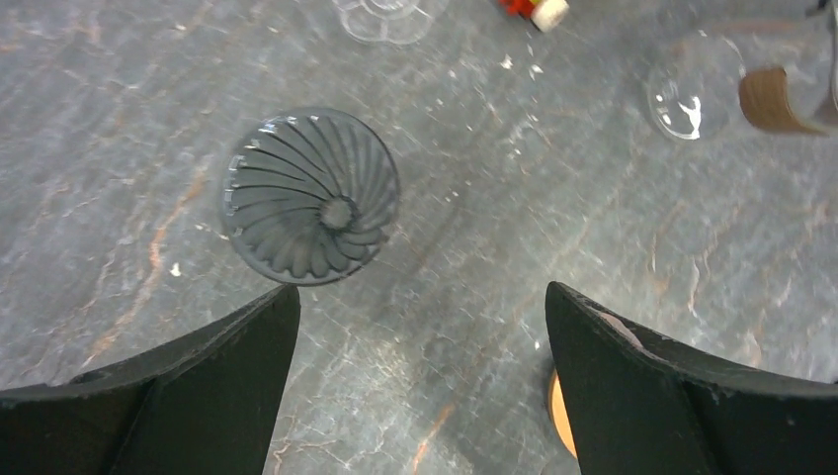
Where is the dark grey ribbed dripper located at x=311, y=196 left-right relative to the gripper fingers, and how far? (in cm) 8.1 centimeters to the left.
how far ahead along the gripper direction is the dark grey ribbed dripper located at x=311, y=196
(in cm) 14.6 centimeters.
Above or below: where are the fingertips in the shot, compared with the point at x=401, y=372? Above.
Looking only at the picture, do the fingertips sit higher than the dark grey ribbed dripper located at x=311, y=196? No.
